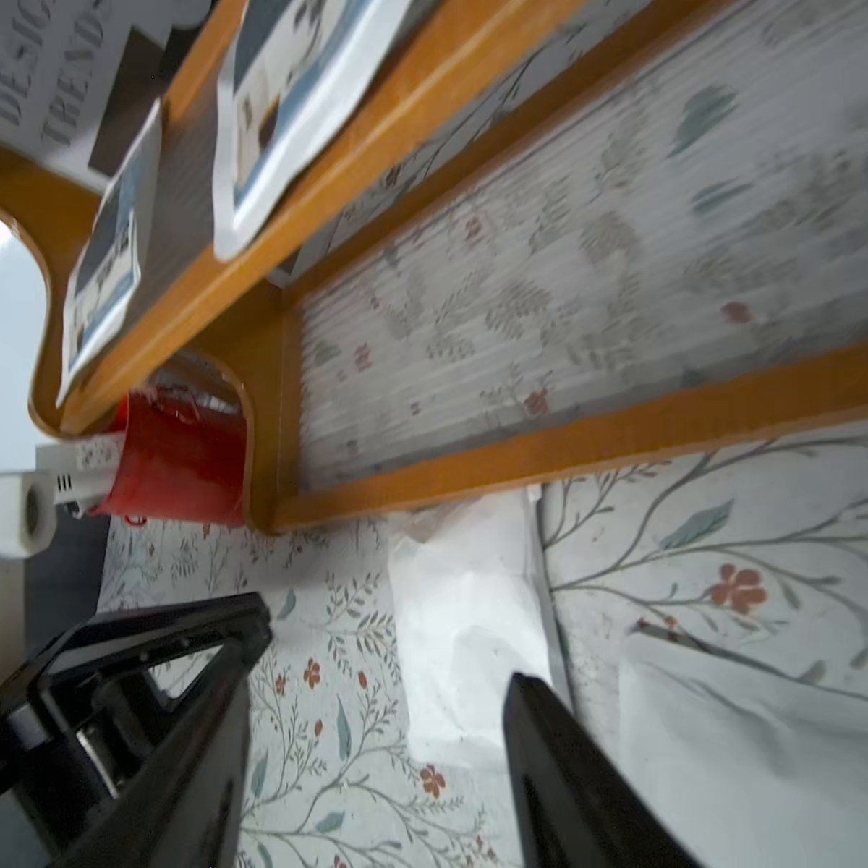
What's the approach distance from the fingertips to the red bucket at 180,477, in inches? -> The red bucket at 180,477 lies ahead of the gripper tips, along the gripper axis, by 9.5 in.
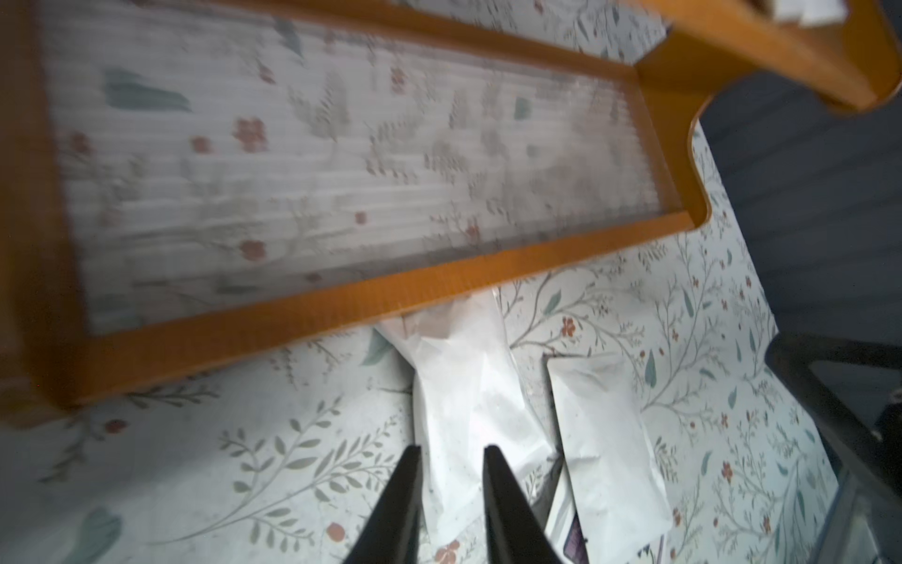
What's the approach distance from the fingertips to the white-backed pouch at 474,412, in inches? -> The white-backed pouch at 474,412 lies ahead of the gripper tips, along the gripper axis, by 2.7 in.
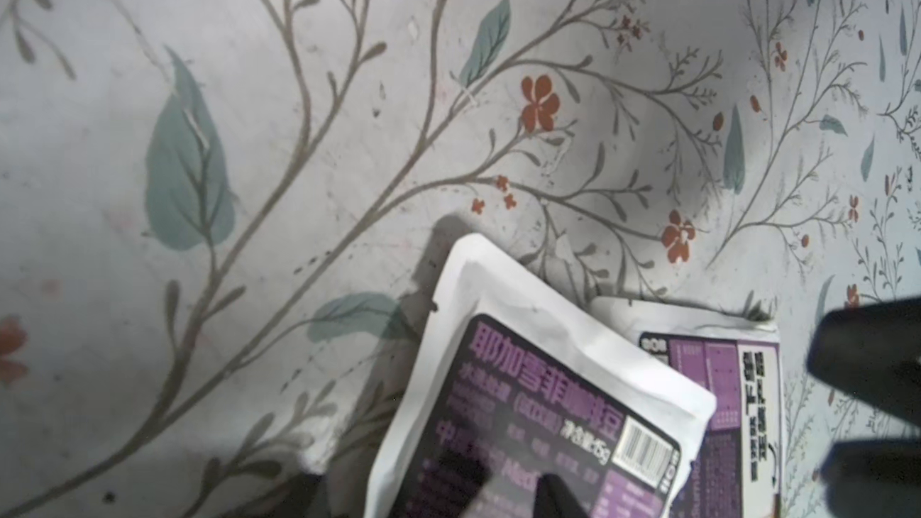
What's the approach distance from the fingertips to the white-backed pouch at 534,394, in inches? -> The white-backed pouch at 534,394 lies ahead of the gripper tips, along the gripper axis, by 1.0 in.
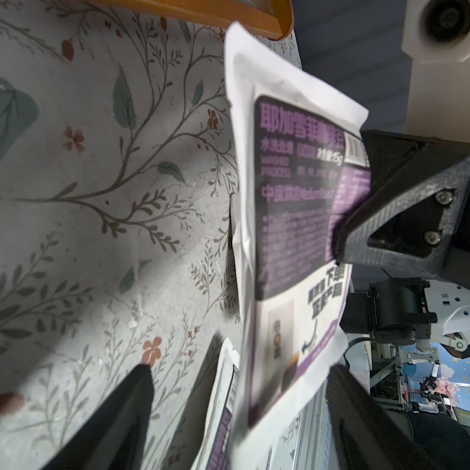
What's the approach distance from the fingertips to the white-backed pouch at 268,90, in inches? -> The white-backed pouch at 268,90 lies ahead of the gripper tips, along the gripper axis, by 1.0 in.
